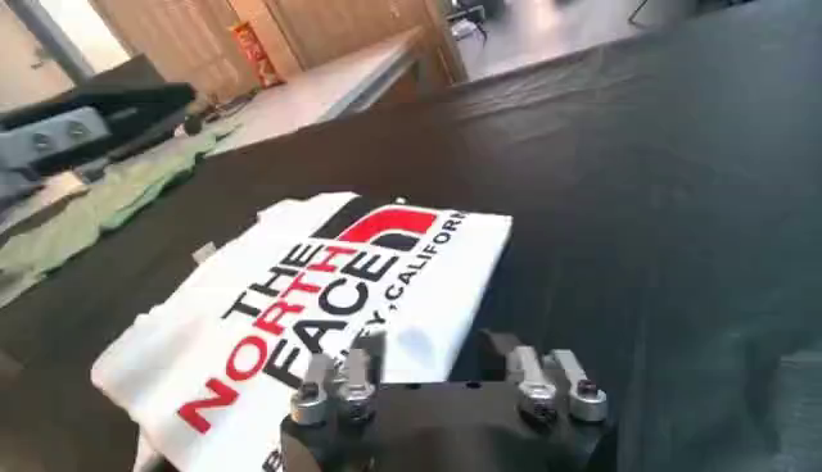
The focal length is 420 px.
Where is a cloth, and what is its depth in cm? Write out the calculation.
Location: (347, 267)
Edges: (122, 407), (509, 219)
Size in pixels = √((509 - 122)² + (407 - 219)²) = 430 px
Actual size ≈ 27.5 cm
Depth = focal length × actual size / size in pixels = 420 × 27.5 / 430 = 26.9 cm
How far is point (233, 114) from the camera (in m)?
1.330
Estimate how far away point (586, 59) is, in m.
0.469
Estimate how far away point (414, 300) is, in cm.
23.7
